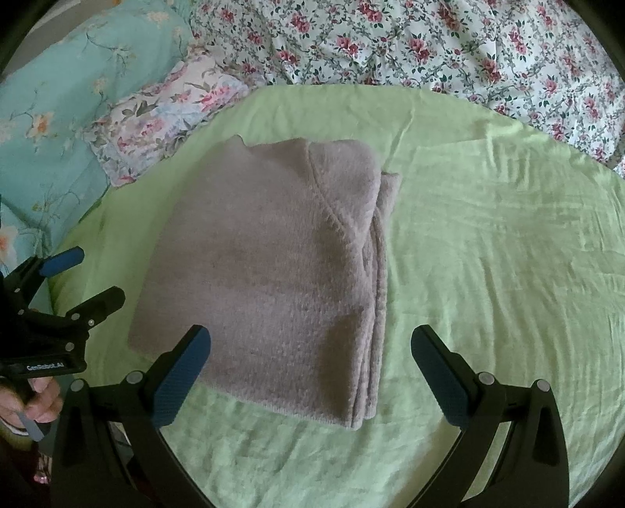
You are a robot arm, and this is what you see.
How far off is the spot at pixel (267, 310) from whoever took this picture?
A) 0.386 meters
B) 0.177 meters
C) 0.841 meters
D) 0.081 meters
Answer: B)
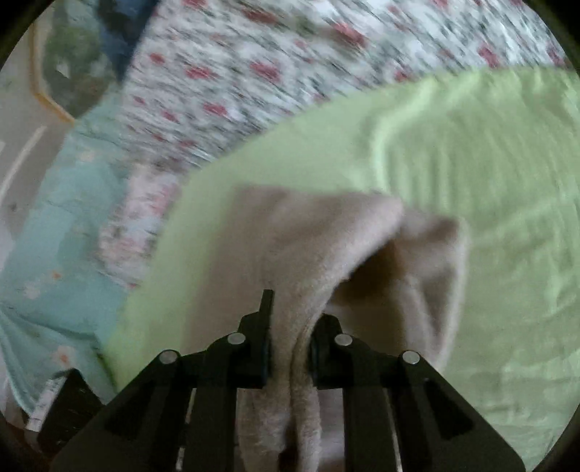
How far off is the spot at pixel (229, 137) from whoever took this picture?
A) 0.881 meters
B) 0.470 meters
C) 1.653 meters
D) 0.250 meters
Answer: B)
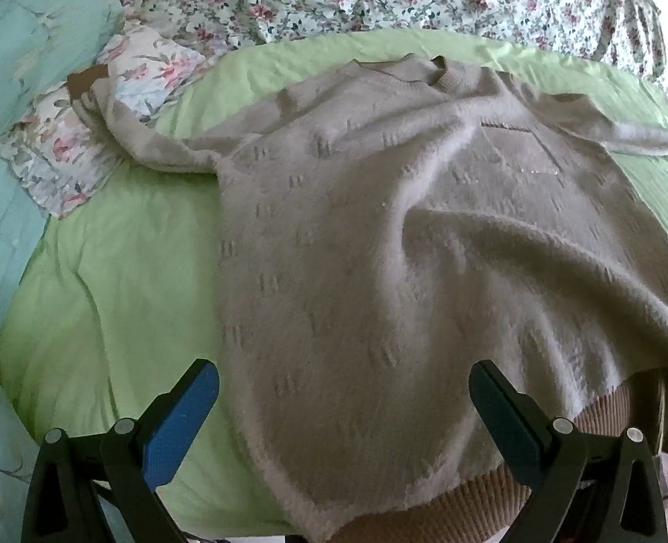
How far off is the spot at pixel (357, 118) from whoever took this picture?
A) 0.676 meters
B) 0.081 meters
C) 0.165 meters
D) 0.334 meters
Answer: D)
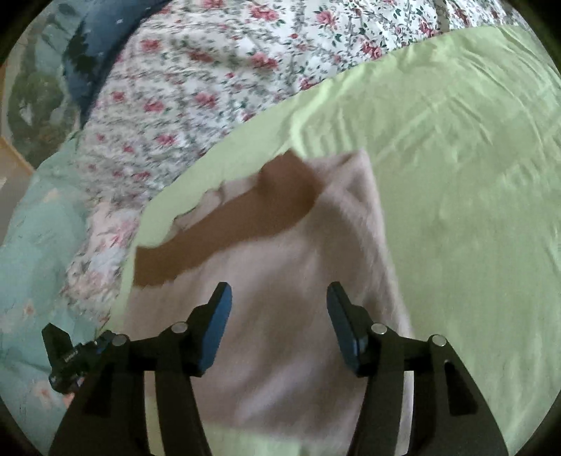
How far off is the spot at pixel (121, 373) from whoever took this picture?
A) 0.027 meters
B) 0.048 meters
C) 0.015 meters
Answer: B)
